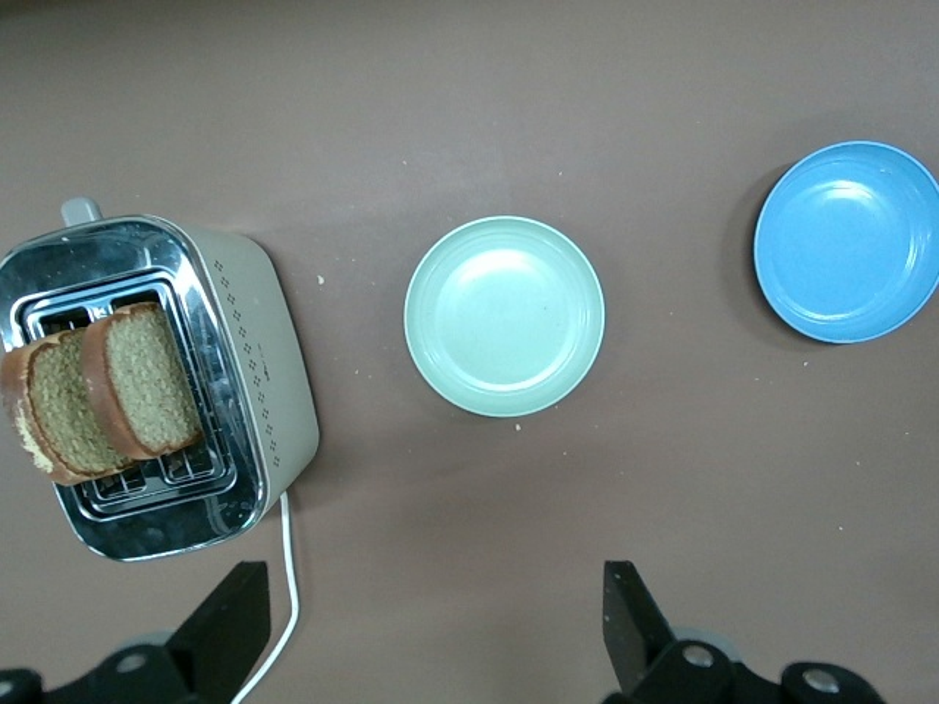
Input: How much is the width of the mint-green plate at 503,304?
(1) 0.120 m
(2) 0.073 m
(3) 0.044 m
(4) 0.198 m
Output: 4
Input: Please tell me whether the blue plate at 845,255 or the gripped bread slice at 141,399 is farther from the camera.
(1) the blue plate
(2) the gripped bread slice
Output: 1
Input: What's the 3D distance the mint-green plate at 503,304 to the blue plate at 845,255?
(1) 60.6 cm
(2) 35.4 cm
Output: 2
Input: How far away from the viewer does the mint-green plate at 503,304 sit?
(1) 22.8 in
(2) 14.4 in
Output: 1
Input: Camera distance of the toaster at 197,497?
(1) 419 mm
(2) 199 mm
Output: 1
